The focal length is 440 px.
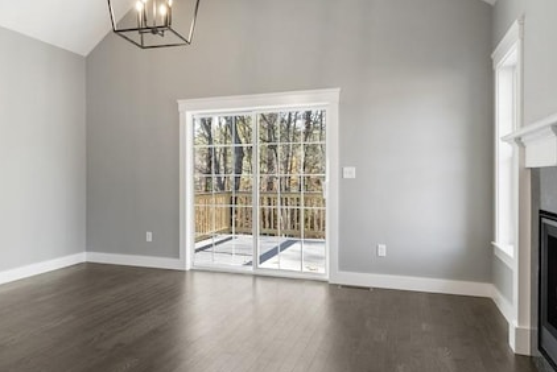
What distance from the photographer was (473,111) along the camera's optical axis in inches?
187

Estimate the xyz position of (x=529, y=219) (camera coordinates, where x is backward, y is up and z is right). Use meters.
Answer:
(-3.21, -0.23, 1.71)

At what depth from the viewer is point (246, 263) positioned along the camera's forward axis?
5.69 m

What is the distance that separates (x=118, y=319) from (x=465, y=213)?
3.58 meters

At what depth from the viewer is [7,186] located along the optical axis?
16.4ft

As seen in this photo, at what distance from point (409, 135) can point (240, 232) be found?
2.35m

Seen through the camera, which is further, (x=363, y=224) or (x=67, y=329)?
(x=363, y=224)

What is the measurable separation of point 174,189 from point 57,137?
1.73 meters

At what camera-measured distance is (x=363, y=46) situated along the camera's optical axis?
5.05 m

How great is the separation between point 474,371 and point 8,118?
5.27m

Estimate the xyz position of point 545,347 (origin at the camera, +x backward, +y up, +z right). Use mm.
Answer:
(-2976, -1017, 1672)

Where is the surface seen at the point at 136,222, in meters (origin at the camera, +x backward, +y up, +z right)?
(-5.97, -0.50, -1.96)

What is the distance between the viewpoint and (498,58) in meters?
4.34

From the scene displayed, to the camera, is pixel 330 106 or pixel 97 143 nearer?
pixel 330 106

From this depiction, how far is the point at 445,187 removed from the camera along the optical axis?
484 centimetres

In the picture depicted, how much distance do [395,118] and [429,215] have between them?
3.66 ft

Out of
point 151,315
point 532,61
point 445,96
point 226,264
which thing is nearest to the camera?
point 532,61

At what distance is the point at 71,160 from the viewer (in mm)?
5956

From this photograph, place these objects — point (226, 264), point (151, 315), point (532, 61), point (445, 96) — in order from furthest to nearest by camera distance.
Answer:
point (226, 264)
point (445, 96)
point (151, 315)
point (532, 61)

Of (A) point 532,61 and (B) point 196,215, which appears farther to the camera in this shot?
(B) point 196,215

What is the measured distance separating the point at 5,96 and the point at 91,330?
316 centimetres

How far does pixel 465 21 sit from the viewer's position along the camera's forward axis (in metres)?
4.74

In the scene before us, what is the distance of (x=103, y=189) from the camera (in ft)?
20.1
